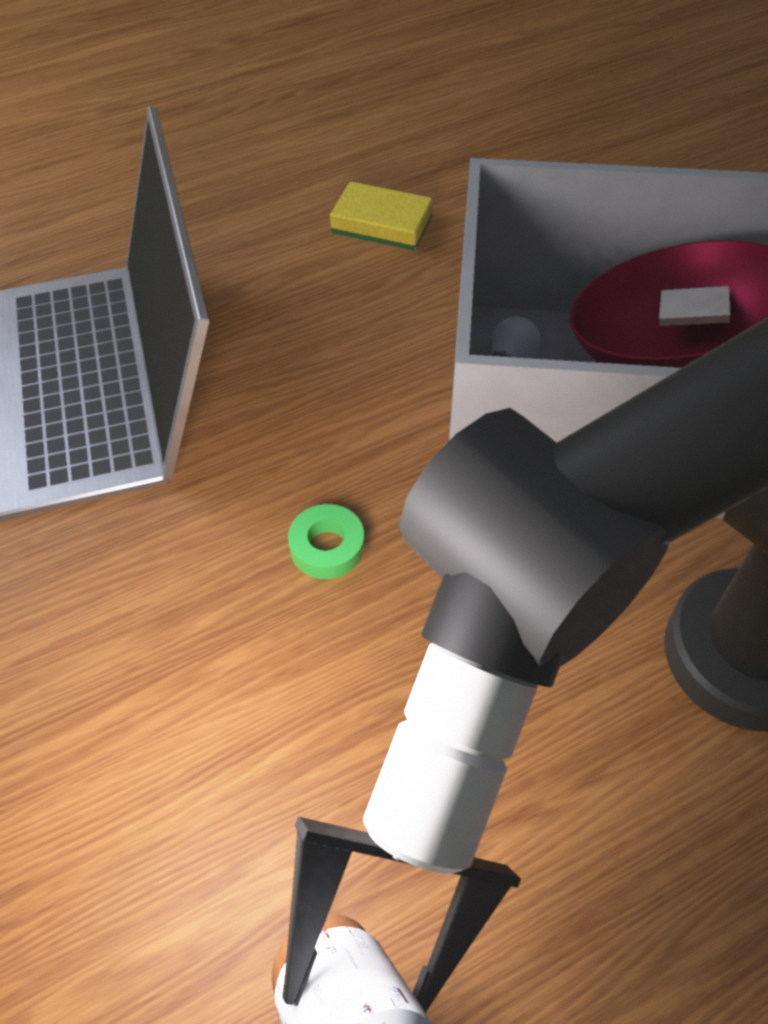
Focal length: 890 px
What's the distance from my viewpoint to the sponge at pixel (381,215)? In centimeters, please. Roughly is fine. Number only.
100
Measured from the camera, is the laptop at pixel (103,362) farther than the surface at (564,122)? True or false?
false
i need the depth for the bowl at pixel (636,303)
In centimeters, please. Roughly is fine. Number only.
86
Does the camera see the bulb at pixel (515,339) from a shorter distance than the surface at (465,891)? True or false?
false
